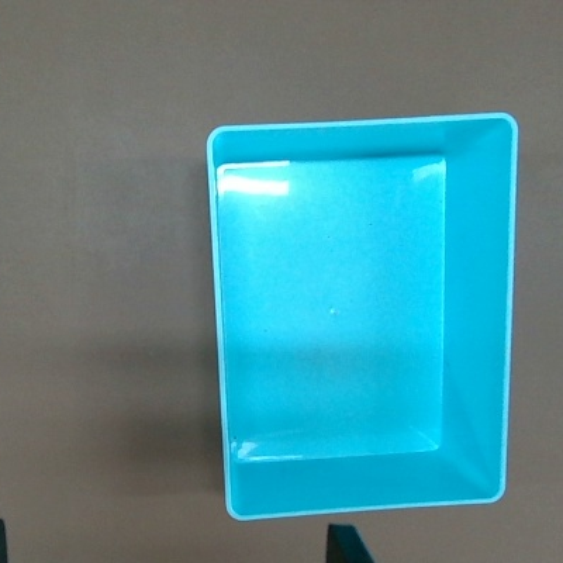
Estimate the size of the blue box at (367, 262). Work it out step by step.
Real span ≈ 31.8 cm
Edges: (361, 121), (380, 509)
Span in pixels = √((380 - 361)² + (509 - 121)²) = 388 px
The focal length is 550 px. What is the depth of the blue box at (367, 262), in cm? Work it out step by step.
Depth = focal length × real span / span in pixels = 550 × 31.8 / 388 = 45.1 cm
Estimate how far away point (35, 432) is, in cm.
54.5
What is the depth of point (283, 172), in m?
0.51
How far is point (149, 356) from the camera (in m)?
0.54
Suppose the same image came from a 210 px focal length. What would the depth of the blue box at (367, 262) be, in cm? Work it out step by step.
Depth = focal length × real span / span in pixels = 210 × 31.8 / 388 = 17.2 cm
